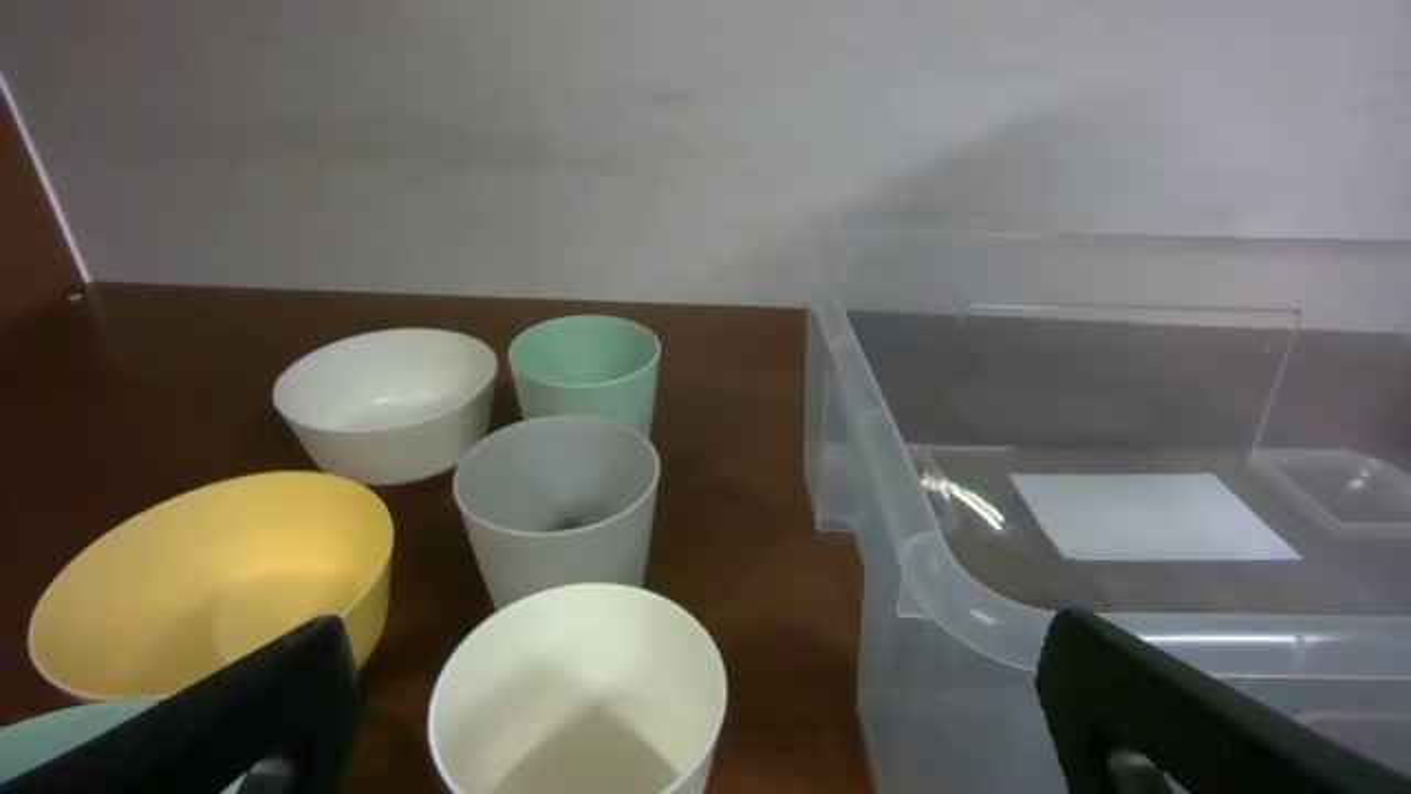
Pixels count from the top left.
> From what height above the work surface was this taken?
~25.0 centimetres
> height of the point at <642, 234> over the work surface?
~6.0 centimetres
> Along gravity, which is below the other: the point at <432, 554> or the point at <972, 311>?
The point at <432, 554>
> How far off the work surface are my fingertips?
~17.3 centimetres
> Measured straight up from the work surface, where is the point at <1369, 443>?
~1.6 centimetres
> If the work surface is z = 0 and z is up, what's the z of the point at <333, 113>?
~15.1 centimetres
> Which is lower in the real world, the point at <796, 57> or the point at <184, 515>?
The point at <184, 515>
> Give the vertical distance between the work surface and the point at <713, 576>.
~0.0 centimetres
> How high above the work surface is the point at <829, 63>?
~19.7 centimetres
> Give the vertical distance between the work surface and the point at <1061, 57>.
~20.7 centimetres
